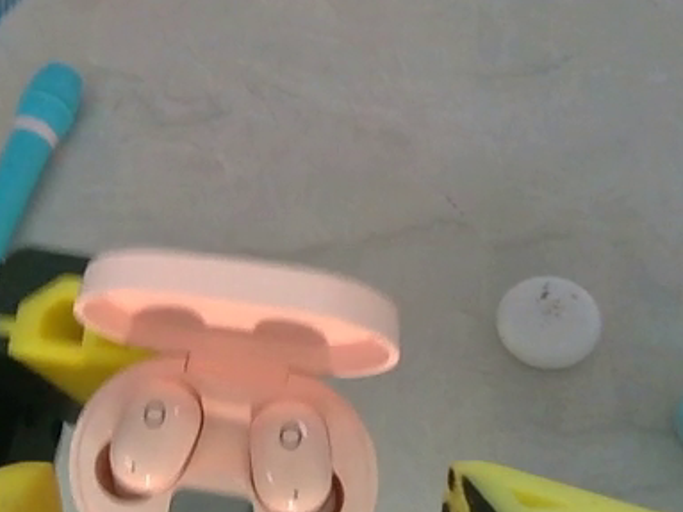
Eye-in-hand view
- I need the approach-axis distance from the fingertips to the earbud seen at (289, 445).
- 3.0 centimeters
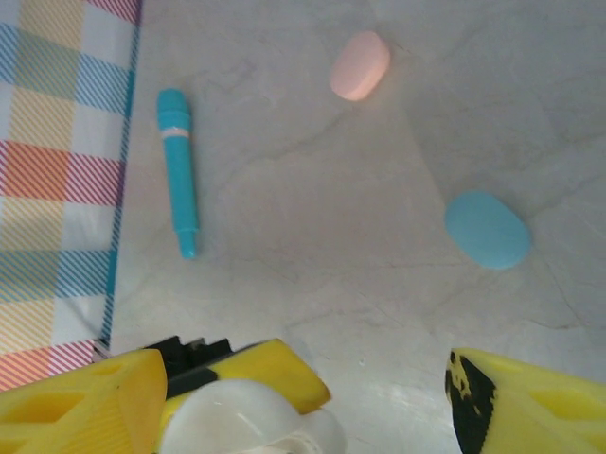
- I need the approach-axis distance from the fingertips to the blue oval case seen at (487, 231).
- 15.8 centimeters
